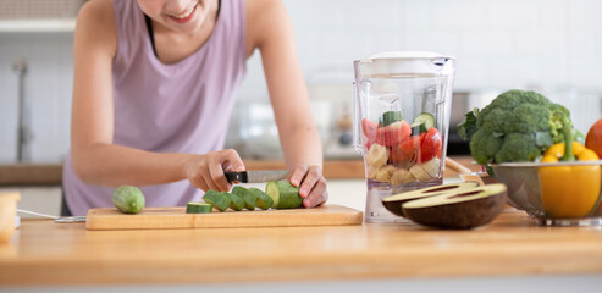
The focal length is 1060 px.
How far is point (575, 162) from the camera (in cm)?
120.7
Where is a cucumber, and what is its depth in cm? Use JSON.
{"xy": [283, 194], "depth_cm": 139.4}
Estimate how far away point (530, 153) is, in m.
1.225
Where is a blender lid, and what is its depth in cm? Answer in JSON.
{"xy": [404, 55], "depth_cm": 131.1}
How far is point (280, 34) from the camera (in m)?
1.827
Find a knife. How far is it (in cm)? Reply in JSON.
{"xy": [257, 176], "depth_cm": 146.9}
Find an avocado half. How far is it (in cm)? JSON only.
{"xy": [458, 208], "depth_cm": 119.0}
